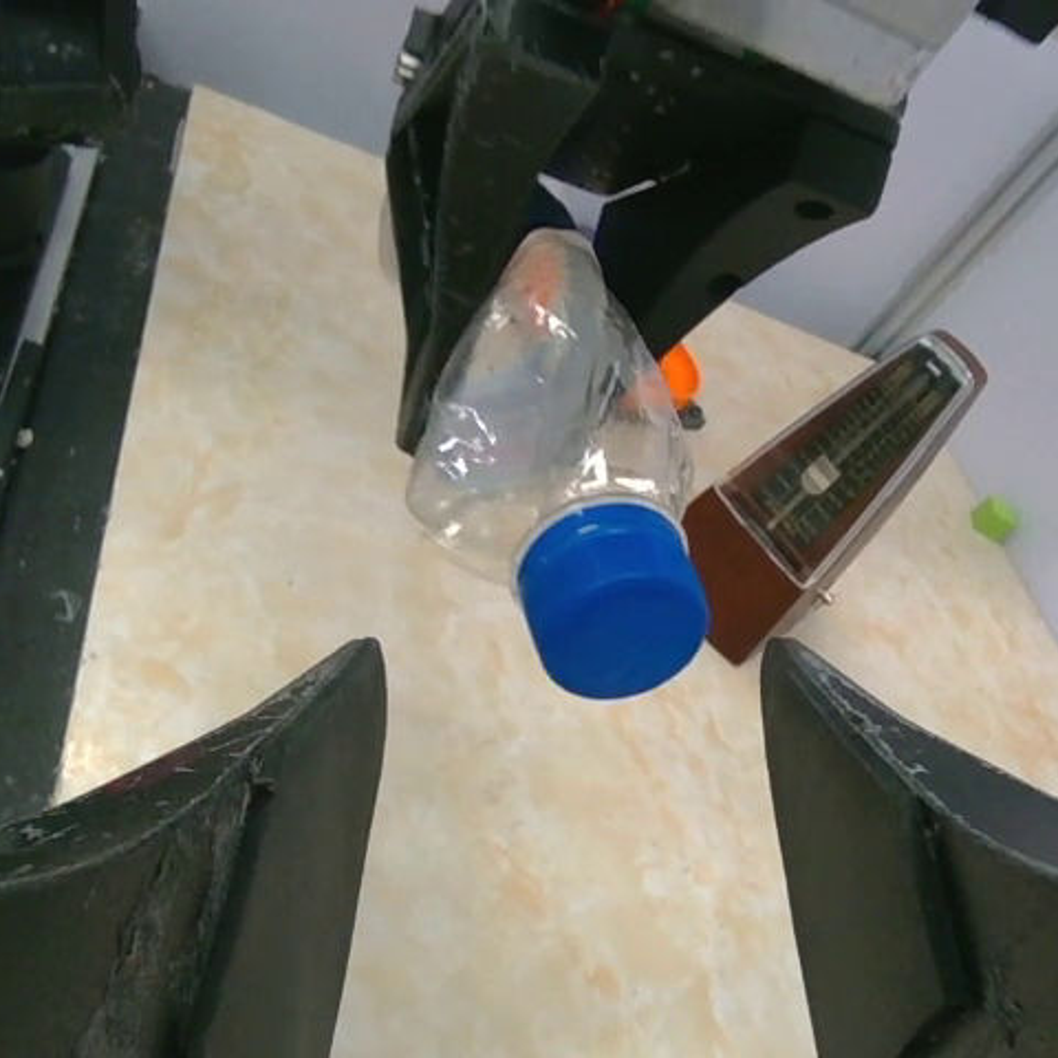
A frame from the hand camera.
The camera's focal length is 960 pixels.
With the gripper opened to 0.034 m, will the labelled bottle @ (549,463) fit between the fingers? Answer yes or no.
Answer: No
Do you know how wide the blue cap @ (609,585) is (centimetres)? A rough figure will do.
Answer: 3 cm
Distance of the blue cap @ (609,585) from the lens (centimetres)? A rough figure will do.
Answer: 15 cm
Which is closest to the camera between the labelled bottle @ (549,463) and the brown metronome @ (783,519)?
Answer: The labelled bottle
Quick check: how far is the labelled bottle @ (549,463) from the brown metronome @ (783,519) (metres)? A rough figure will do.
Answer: 0.36 m
